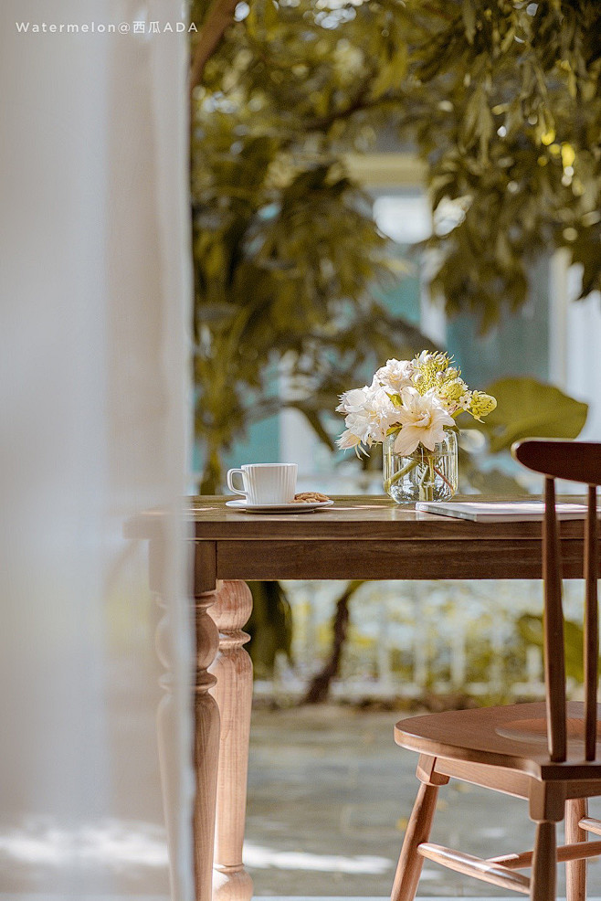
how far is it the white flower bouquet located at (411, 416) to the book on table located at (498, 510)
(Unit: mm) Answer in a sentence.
The book on table located at (498, 510) lies at a distance from the white flower bouquet located at (411, 416) of about 248 mm.
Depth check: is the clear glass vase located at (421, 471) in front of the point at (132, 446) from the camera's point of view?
no
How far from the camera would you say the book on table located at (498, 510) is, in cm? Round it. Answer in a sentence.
From the lens, the book on table located at (498, 510) is about 213 cm away.
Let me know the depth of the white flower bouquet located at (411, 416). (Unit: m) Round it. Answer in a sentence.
The camera sees the white flower bouquet located at (411, 416) at a depth of 2.31 m.
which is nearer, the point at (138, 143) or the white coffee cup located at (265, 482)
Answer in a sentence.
Of the white coffee cup located at (265, 482) and the point at (138, 143), the one nearer the lens is the point at (138, 143).
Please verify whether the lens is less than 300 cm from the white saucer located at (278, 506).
yes
